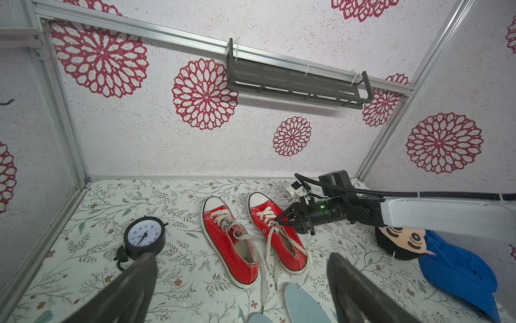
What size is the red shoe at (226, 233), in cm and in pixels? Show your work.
Real span ≈ 25.4 cm
Edges: (207, 199), (254, 282)
Span in pixels = sqrt((254 - 207)^2 + (282 - 199)^2) = 95 px
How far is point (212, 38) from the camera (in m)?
0.474
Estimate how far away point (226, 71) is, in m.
0.540
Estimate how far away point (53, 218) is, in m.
0.465
